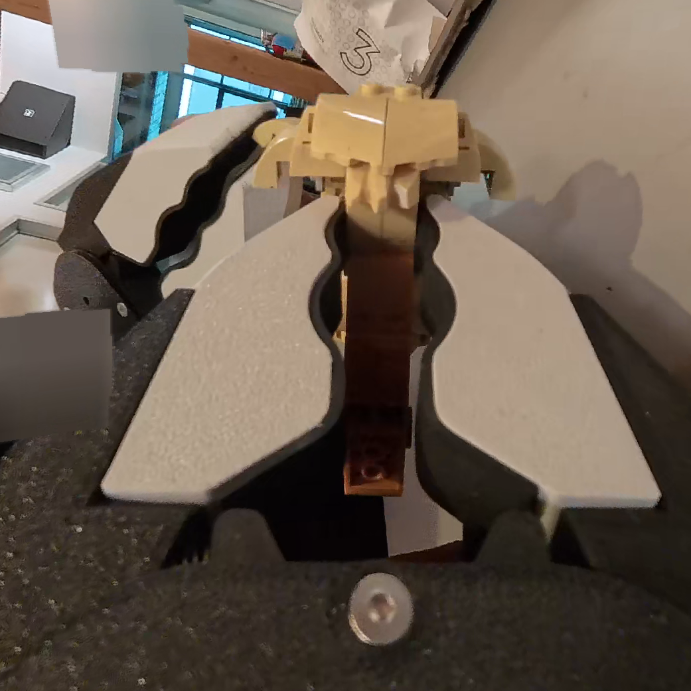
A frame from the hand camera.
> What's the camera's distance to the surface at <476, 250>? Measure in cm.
10.2
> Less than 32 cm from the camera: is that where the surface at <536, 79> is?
yep
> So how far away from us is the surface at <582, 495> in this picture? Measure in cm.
6.7
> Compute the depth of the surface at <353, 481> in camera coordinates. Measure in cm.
15.1
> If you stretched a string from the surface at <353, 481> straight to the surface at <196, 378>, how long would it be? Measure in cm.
7.9
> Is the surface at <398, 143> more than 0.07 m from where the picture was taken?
yep
